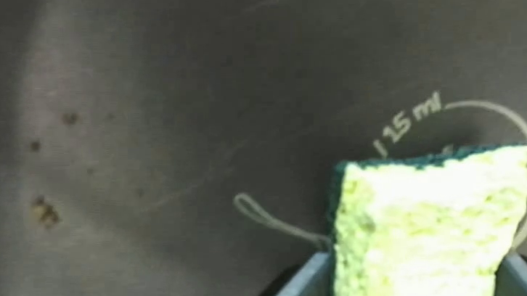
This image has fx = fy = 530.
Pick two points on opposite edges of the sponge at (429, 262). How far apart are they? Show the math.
Physical size ≈ 4.6 cm
Opposite edges: (334, 256), (497, 267)
Size in pixels = √((497 − 334)² + (267 − 256)²) = 163 px
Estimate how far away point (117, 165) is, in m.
0.137
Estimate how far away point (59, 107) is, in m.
0.129
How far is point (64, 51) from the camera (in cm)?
12.4
